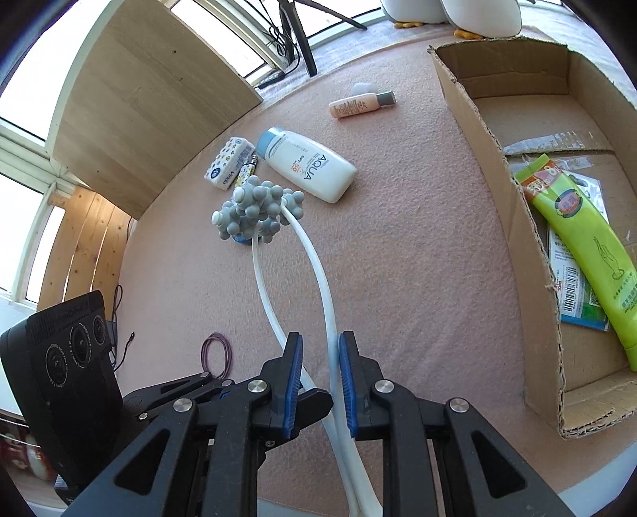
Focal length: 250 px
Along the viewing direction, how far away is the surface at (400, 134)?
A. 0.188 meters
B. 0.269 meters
A
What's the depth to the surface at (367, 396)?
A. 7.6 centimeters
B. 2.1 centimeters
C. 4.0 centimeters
A
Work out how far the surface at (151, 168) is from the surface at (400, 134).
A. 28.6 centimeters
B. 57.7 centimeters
B
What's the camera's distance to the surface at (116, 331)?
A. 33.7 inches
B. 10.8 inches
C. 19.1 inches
C
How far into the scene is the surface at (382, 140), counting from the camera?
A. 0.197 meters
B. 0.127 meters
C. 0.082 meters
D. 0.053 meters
A
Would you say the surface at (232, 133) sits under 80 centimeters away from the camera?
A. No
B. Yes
B
